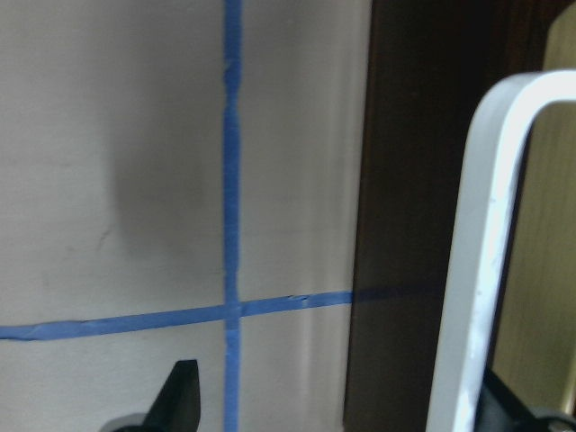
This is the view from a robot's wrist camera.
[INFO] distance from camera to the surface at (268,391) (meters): 0.285
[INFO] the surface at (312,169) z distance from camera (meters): 0.257
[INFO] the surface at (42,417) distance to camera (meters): 0.240
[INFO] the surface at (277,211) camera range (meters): 0.256
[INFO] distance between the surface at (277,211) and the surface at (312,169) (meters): 0.033
